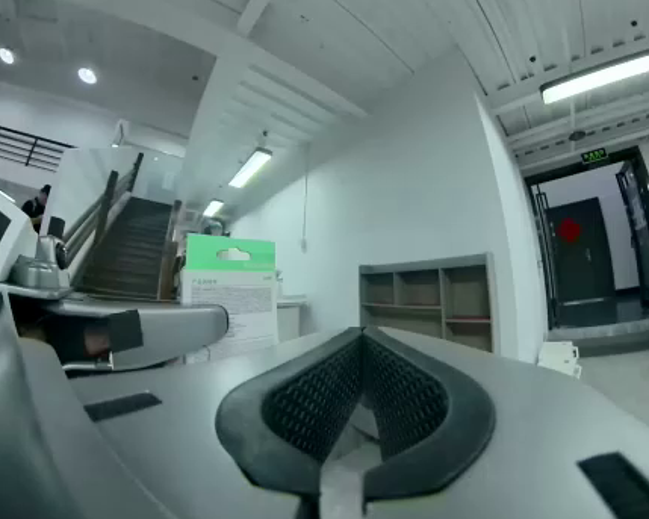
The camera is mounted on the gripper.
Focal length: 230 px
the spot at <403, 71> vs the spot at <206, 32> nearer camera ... the spot at <206, 32>
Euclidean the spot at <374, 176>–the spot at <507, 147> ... 152 centimetres
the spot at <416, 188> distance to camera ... 137 centimetres
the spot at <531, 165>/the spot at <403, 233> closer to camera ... the spot at <403, 233>
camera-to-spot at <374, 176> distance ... 168 centimetres
